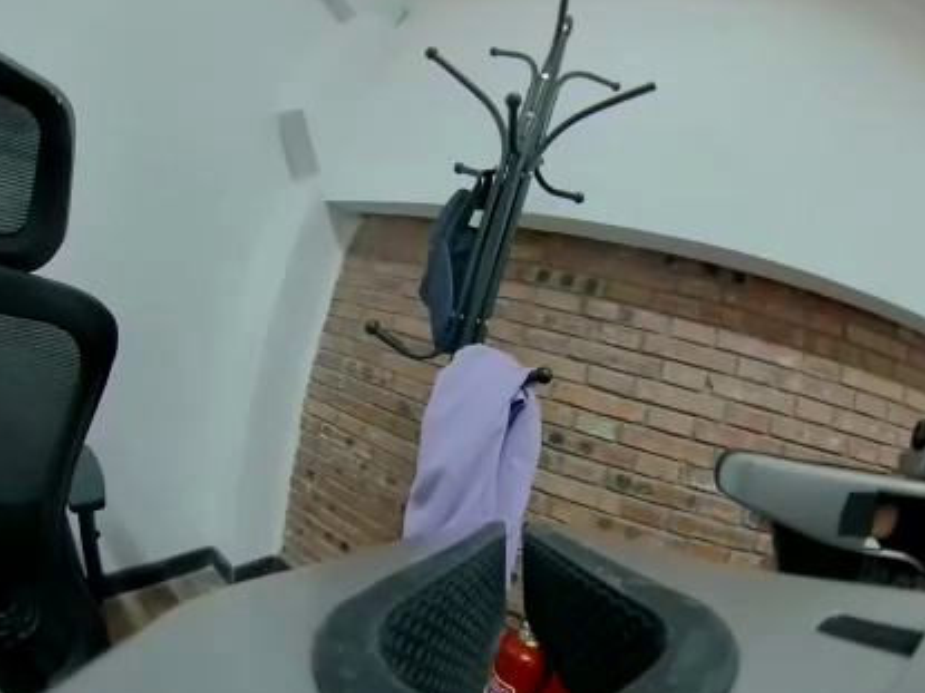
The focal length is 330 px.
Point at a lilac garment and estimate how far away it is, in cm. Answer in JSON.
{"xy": [482, 424], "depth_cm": 38.4}
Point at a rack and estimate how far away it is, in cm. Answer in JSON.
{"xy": [527, 137], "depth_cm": 45.4}
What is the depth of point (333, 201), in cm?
97.8
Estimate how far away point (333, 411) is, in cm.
103.4
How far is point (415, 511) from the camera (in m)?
0.374
